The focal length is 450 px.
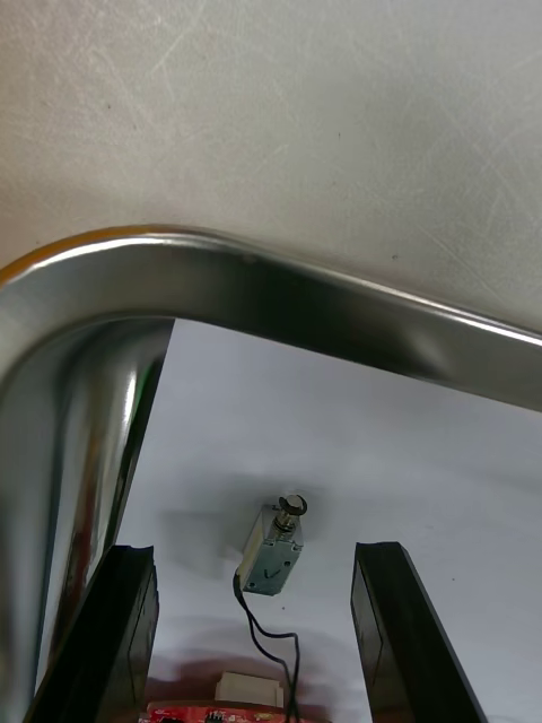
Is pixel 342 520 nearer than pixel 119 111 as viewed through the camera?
No

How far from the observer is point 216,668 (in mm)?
147

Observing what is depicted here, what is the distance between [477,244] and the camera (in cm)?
8.8

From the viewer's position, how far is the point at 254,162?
8.0 centimetres

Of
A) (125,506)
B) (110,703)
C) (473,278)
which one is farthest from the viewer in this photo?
(125,506)

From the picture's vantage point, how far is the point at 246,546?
118 mm

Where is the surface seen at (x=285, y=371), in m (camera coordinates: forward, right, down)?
(0.093, 0.005, 0.004)

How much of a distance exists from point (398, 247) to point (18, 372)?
2.79 inches

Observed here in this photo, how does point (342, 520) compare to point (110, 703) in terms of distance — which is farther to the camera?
point (342, 520)

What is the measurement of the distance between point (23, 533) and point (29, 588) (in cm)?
1.9

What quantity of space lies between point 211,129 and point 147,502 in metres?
0.09

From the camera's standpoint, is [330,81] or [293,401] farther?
[293,401]

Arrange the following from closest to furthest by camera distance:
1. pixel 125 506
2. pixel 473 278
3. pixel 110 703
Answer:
pixel 110 703
pixel 473 278
pixel 125 506

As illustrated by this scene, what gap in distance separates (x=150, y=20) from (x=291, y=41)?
0.02 meters

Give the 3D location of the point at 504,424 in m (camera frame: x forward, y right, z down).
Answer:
(0.103, 0.057, 0.017)

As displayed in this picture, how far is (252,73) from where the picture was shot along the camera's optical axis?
0.243 feet

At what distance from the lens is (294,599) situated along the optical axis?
0.432ft

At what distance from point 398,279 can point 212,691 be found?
15.3 cm

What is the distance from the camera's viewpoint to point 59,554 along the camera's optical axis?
0.332 feet

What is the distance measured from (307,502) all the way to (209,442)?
31 millimetres

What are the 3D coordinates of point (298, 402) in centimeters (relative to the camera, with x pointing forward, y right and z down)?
(9.8, 0.8, 1.1)

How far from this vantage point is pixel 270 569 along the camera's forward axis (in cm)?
11.0

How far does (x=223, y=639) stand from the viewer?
14.0 centimetres
